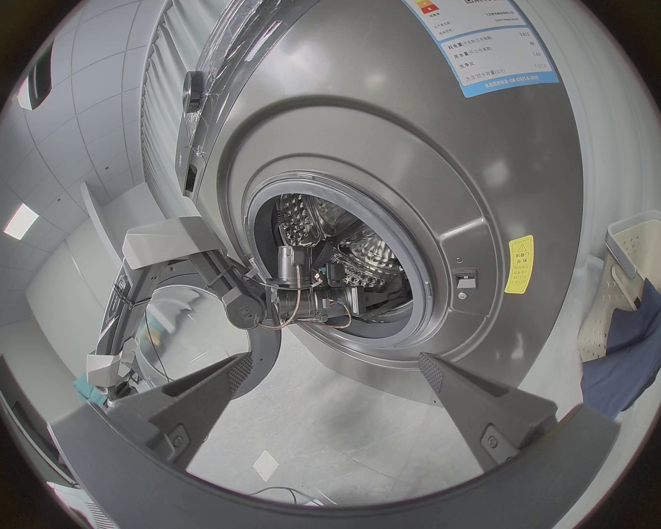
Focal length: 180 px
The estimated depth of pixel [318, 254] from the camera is 22.8 in.
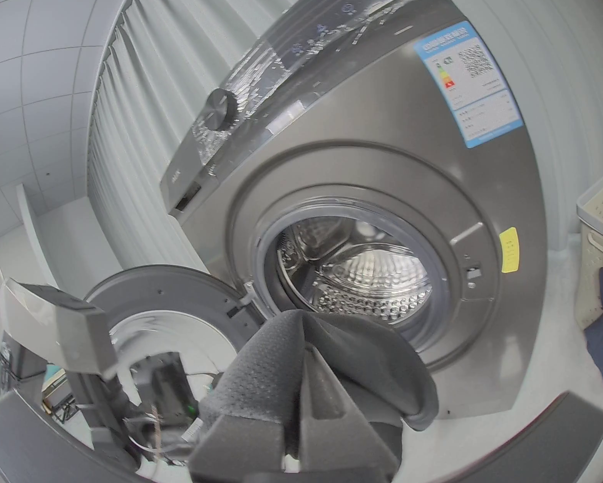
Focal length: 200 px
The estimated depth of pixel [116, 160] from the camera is 57.5 in.
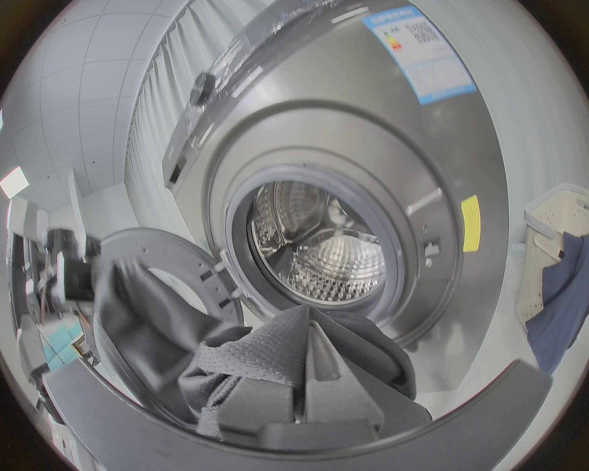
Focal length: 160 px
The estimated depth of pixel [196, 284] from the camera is 12.3 in.
